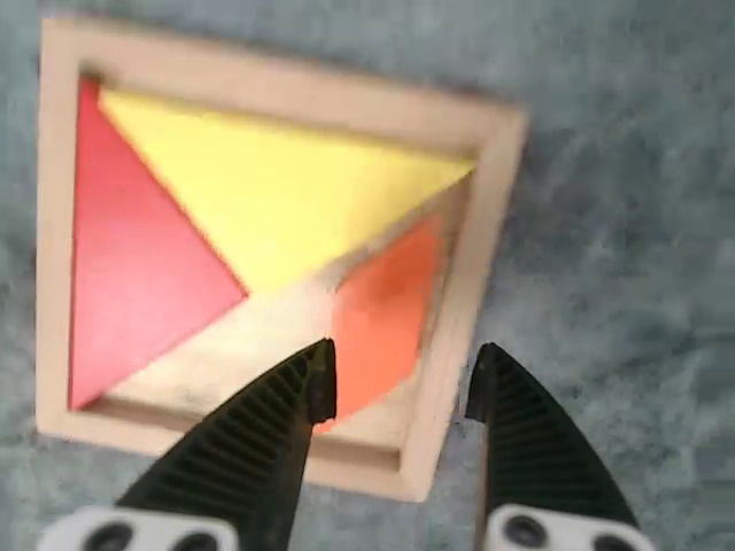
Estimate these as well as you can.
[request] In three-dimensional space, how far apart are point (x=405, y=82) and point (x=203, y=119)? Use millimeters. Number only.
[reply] 53
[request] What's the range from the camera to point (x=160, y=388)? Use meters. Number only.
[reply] 0.159
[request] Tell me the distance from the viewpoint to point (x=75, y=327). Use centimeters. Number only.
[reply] 14.9
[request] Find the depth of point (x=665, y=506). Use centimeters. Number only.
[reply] 17.1
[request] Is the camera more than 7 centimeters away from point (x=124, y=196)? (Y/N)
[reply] Y.
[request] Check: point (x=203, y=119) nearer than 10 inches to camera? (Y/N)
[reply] Y.
